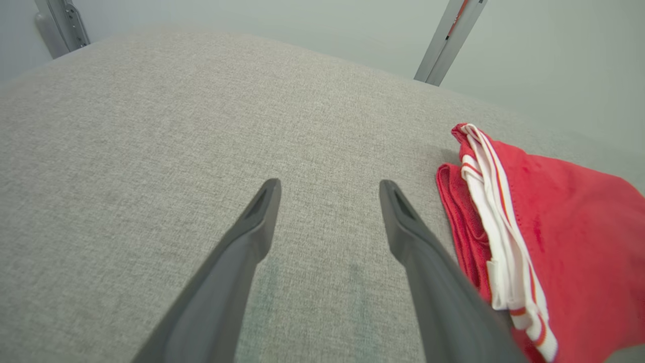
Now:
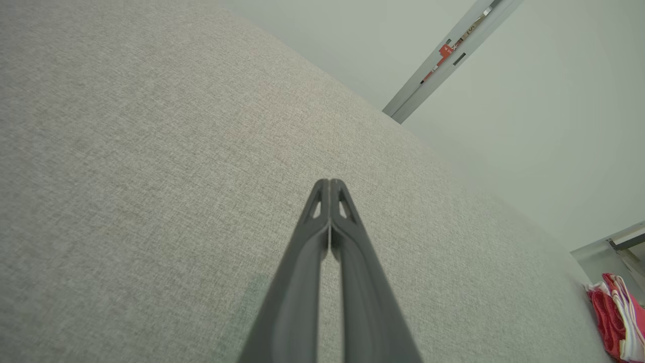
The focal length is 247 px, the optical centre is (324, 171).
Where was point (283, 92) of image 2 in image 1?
[298, 89]
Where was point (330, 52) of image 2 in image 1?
[340, 39]
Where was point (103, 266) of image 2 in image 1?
[151, 315]
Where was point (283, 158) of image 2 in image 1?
[313, 156]
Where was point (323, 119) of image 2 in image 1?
[347, 104]
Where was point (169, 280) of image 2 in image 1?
hidden
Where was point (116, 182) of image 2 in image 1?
[150, 225]
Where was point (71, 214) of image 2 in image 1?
[113, 267]
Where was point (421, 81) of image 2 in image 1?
[446, 37]
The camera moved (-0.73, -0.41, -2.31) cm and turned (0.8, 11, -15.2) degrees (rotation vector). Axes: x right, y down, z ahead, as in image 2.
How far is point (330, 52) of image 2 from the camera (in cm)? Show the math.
In image 1: (340, 39)
Lens distortion: small
Corrected for the turn = (340, 39) rotated by (-0.8, -11, 15.2) degrees = (326, 47)
Shift in y = 47 - 52 = -5 px, too small to triangulate
Depth ≈ 64.9 cm
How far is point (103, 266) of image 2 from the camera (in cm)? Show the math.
In image 1: (151, 315)
Lens distortion: too large to triangulate
Depth ≈ 11.3 cm
